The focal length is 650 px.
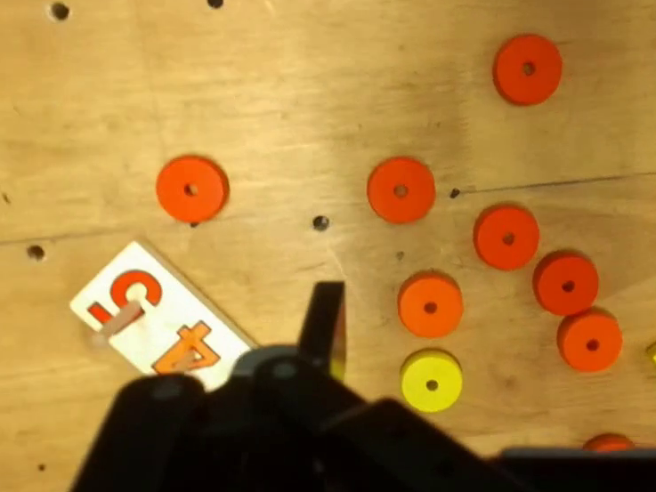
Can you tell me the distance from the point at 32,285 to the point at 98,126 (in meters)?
0.099

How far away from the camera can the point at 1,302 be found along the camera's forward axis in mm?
392

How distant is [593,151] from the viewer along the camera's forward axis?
0.351 m

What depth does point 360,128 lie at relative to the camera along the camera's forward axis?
35.6cm

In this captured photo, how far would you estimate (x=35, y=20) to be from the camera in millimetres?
352

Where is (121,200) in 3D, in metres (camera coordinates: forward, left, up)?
(0.373, 0.112, 0.025)

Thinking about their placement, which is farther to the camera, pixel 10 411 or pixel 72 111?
pixel 10 411

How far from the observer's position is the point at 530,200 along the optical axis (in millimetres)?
360

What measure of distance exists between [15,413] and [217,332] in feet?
0.437

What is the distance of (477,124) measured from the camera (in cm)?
35.1

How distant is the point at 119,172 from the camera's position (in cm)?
36.9

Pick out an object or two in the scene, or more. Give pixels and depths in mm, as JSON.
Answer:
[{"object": "yellow disc", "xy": [433, 383], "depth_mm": 387}]

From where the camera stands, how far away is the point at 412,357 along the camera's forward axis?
0.382 meters

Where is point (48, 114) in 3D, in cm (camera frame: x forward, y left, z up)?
(36.4, 14.7, 7.1)

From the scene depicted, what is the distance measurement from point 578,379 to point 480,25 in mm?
216

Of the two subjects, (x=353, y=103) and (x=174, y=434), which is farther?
(x=353, y=103)

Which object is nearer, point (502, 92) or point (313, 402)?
point (313, 402)

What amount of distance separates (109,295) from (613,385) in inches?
11.71
